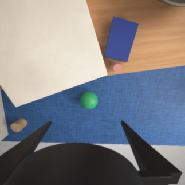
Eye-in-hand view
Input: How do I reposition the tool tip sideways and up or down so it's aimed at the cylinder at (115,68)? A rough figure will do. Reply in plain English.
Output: I'd say 0.05m to the right and 0.07m up.
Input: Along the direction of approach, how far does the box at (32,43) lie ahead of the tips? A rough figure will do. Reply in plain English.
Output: Something like 0.05m.
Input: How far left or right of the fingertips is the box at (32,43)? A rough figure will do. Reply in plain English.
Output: Probably 0.08m to the left.
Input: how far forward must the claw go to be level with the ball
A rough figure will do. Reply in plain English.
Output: Roughly 0.10m.
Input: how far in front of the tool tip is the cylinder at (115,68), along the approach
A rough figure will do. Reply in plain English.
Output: It's 0.08m.
